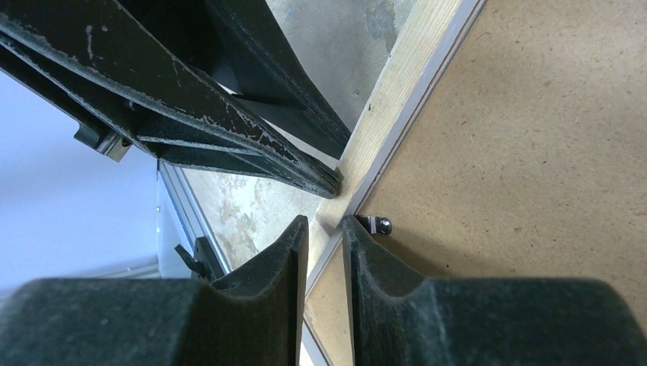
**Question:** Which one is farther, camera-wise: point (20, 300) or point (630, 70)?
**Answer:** That would be point (630, 70).

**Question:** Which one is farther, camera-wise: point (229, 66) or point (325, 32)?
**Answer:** That would be point (325, 32).

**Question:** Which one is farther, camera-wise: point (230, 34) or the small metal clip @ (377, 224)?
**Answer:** That would be the small metal clip @ (377, 224).

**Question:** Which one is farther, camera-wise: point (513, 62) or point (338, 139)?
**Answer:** That would be point (338, 139).

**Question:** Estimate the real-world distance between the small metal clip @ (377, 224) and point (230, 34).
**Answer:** Around 9.0 cm.

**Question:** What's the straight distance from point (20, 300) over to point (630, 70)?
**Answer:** About 11.1 cm.

